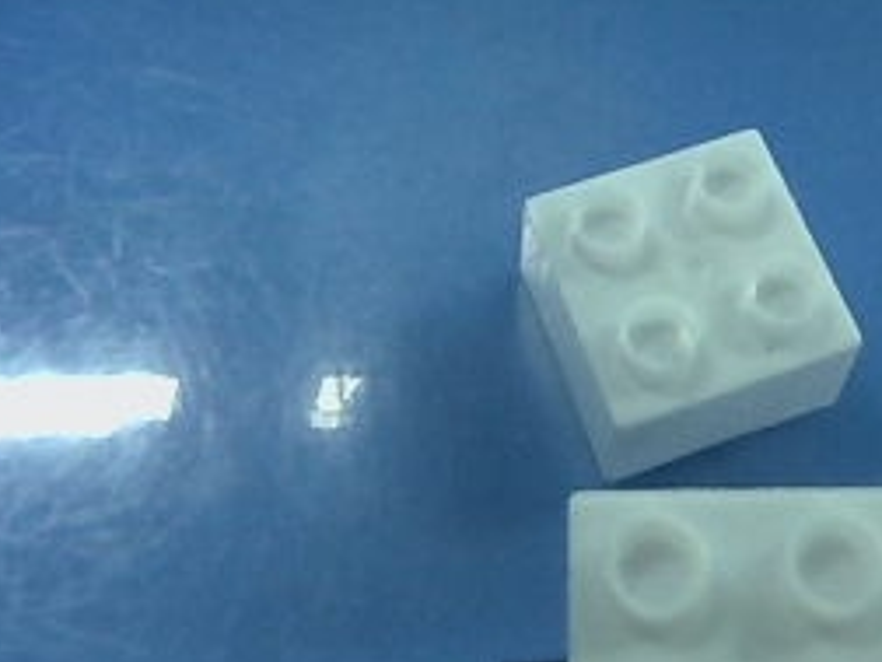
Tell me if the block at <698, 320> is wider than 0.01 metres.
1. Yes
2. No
1

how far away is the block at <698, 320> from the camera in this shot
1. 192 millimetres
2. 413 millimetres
1

